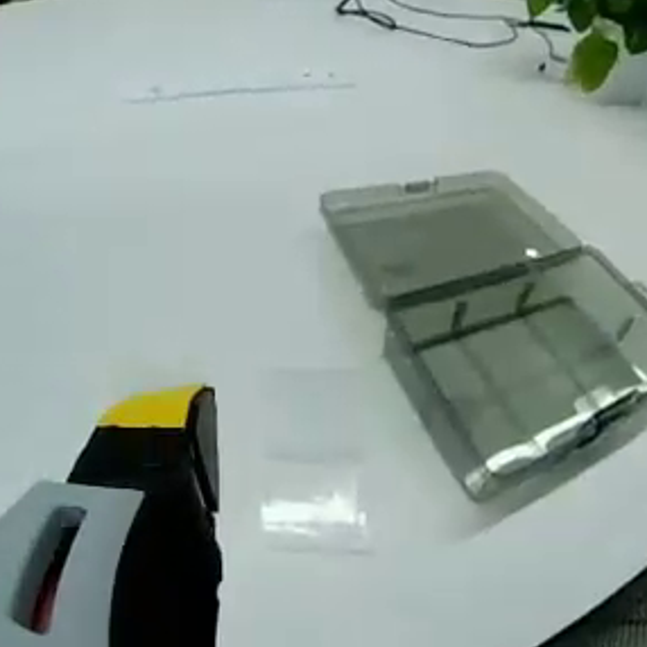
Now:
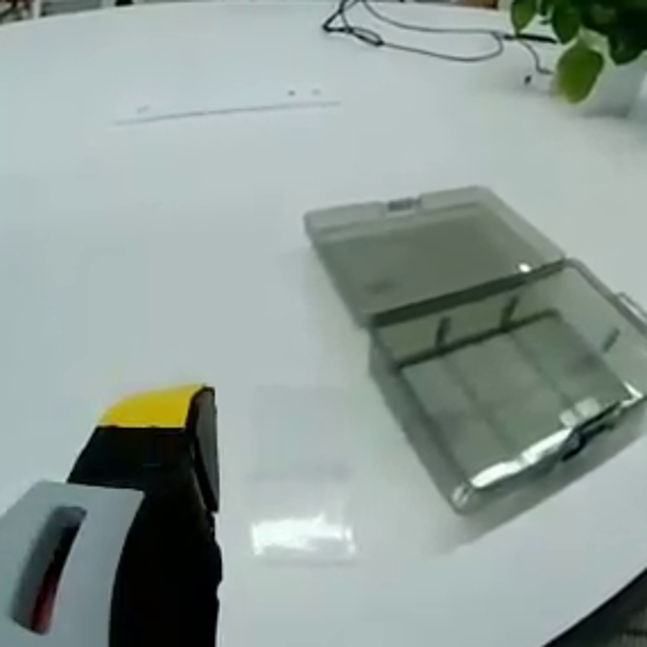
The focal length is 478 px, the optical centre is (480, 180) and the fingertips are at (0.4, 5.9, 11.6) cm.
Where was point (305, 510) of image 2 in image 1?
[318, 493]
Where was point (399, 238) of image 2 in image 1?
[416, 221]
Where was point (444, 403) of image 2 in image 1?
[460, 387]
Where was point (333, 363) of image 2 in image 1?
[348, 345]
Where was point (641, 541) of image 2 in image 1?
out of view
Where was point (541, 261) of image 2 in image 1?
[557, 247]
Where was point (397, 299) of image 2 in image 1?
[414, 282]
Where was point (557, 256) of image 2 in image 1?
[573, 243]
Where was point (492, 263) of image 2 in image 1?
[505, 248]
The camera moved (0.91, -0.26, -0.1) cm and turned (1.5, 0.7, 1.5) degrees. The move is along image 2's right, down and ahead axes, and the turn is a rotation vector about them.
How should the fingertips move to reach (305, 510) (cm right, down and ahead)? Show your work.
Same point in image 1: (318, 493)
Lens distortion: too large to triangulate
Depth ≈ 18.1 cm
Right of the camera ≈ -8.6 cm
Down from the camera ≈ 16.1 cm
Offset = (right, down, depth) - fingertips = (-8.6, 16.1, 18.1) - (0.4, 5.9, 11.6) = (-9.0, 10.2, 6.5) cm
Between the fingers? no
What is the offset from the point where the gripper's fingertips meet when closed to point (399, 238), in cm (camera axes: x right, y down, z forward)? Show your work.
Same point in image 1: (416, 221)
Lens distortion: too large to triangulate
Depth ≈ 34.3 cm
Right of the camera = (x - centre x) · depth / focal length = (399 - 480) · 34.3 / 478 = -5.8 cm
Down from the camera = (y - centre y) · depth / focal length = (238 - 180) · 34.3 / 478 = 4.2 cm
Offset = (right, down, depth) - fingertips = (-5.8, 4.2, 34.3) - (0.4, 5.9, 11.6) = (-6.2, -1.7, 22.7) cm
Between the fingers? no
